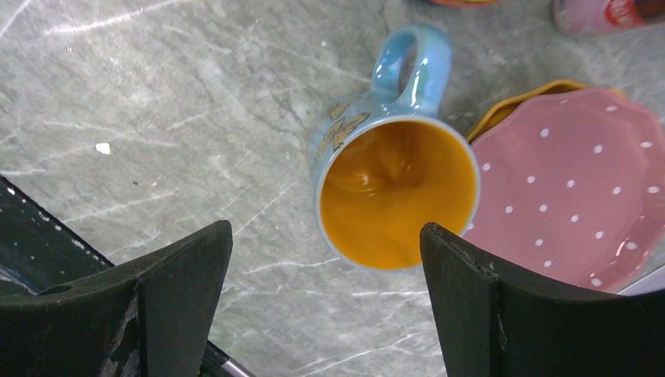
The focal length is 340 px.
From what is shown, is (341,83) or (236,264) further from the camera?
(236,264)

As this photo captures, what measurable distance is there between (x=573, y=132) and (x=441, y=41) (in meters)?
0.17

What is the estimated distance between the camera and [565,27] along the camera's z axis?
0.806 feet

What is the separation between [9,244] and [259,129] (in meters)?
0.22

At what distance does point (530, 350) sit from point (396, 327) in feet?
1.02

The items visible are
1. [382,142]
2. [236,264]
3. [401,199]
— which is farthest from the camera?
[236,264]

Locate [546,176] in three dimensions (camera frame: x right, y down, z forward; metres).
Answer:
(0.170, -0.009, 0.276)

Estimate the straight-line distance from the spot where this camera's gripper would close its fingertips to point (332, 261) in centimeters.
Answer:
17.1

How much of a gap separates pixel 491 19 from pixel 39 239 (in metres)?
0.40

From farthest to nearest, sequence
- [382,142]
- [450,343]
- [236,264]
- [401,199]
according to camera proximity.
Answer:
[236,264], [382,142], [401,199], [450,343]

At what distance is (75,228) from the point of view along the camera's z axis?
0.28 meters

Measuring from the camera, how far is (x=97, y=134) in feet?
0.82

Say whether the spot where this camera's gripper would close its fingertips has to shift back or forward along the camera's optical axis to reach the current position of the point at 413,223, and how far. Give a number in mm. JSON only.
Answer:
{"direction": "forward", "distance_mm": 64}

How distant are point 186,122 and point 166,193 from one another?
0.06 meters

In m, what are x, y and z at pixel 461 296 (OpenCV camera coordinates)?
(0.036, 0.032, 0.099)

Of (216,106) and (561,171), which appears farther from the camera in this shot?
(561,171)

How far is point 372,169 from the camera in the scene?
10.92 inches

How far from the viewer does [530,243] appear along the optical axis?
293mm

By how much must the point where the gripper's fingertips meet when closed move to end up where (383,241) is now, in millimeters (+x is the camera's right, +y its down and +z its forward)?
(33, 14, 58)

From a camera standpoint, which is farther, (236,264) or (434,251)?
(236,264)

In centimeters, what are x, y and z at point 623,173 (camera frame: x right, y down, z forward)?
(23.7, -1.1, 28.0)

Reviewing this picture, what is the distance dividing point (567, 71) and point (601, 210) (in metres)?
0.12

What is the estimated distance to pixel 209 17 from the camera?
232 millimetres

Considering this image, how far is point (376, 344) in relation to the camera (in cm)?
35.7

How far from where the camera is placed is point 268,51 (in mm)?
243

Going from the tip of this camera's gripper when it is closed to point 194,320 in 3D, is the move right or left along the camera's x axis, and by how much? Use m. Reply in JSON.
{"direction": "left", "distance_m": 0.042}

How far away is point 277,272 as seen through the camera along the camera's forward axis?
1.022ft
